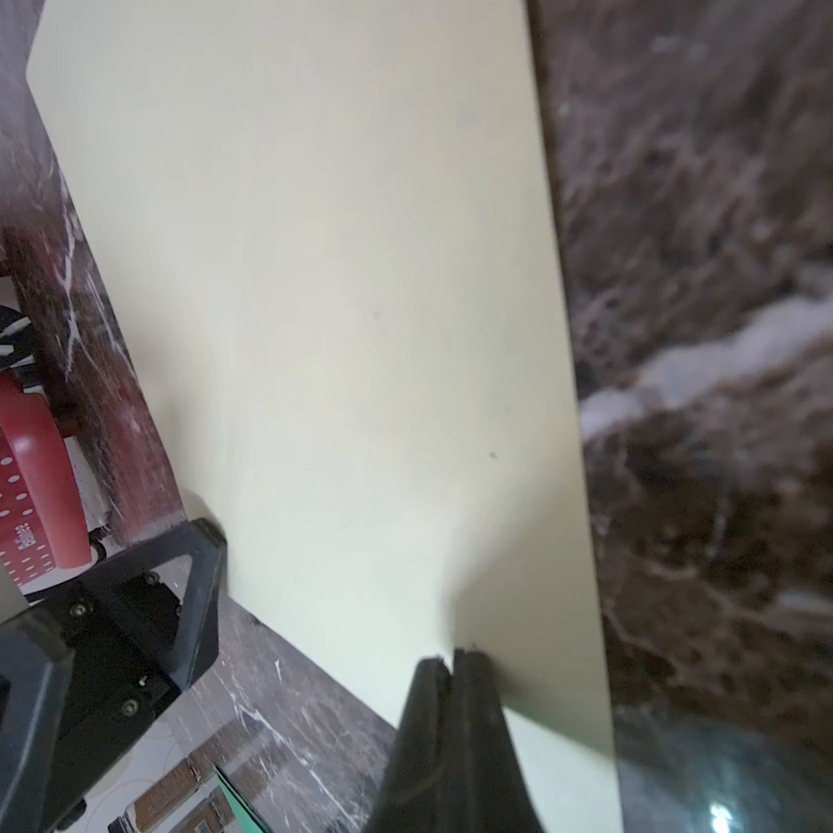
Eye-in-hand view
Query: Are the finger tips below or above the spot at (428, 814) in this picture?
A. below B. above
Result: B
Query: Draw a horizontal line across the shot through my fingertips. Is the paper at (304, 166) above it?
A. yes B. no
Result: A
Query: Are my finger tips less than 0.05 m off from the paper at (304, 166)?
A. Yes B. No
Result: B
